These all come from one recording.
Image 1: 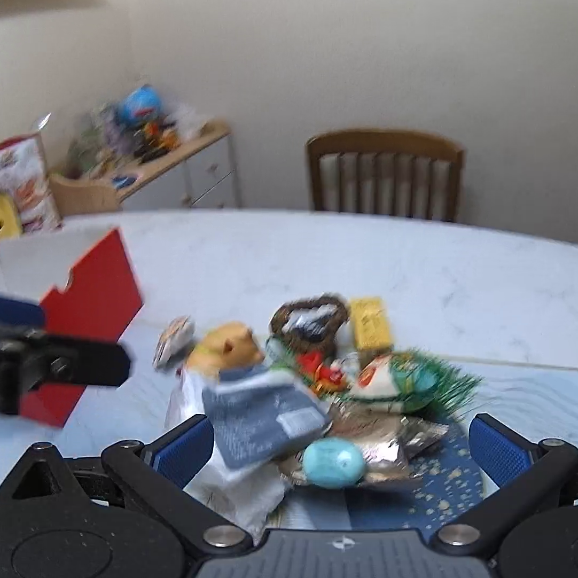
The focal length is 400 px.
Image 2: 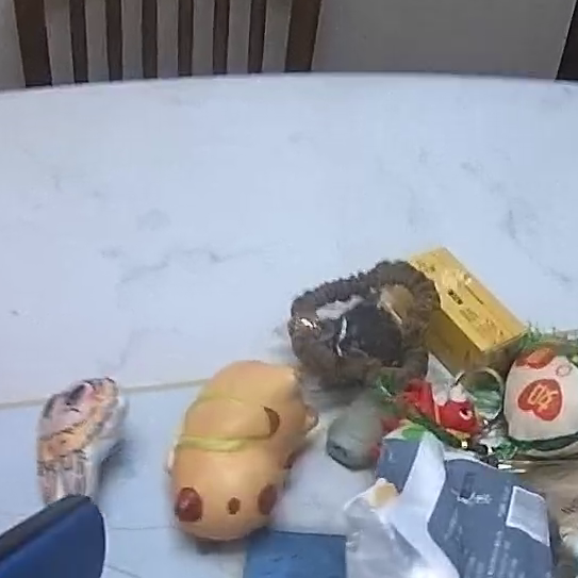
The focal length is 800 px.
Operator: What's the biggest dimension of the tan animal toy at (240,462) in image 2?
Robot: 7.6 cm
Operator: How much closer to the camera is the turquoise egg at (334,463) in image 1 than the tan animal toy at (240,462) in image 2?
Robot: 6.7 cm
